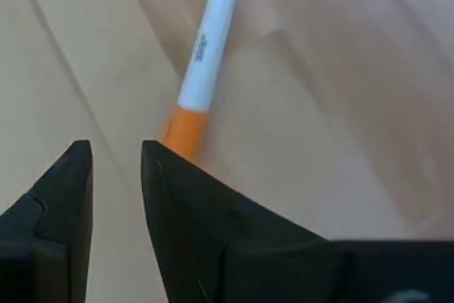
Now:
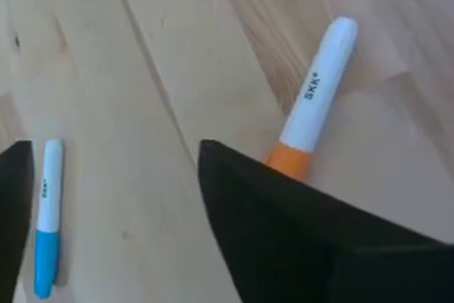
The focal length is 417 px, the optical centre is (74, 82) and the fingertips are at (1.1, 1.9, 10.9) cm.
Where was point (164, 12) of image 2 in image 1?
out of view
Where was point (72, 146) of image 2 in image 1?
out of view
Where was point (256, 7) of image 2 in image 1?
out of view
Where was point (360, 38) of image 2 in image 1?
[239, 0]
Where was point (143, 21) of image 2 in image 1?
[45, 1]
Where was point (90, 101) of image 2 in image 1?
[0, 88]
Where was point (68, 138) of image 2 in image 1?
out of view
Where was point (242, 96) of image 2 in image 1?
[141, 65]
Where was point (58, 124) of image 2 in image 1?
out of view
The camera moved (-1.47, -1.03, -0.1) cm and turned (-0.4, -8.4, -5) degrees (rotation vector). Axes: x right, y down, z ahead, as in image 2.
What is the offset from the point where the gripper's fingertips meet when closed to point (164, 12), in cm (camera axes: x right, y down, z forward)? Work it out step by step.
Same point in image 1: out of view, so can't triangulate
Depth ≈ 19.5 cm
Right of the camera = (x - centre x) · depth / focal length = (164 - 74) · 19.5 / 417 = 4.2 cm
Down from the camera = (y - centre y) · depth / focal length = (12 - 82) · 19.5 / 417 = -3.3 cm
From the fingertips = (right, down, depth) - fingertips = (4.2, -3.3, 19.5) - (1.1, 1.9, 10.9) = (3.1, -5.2, 8.6) cm
Between the fingers? no
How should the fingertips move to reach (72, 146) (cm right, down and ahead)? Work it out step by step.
Same point in image 1: out of view, so can't triangulate
Depth ≈ 22.5 cm
Right of the camera = (x - centre x) · depth / focal length = (72 - 74) · 22.5 / 417 = -0.1 cm
Down from the camera = (y - centre y) · depth / focal length = (146 - 82) · 22.5 / 417 = 3.5 cm
From the fingertips = (right, down, depth) - fingertips = (-0.1, 3.5, 22.5) - (1.1, 1.9, 10.9) = (-1.2, 1.6, 11.6) cm
Between the fingers? no
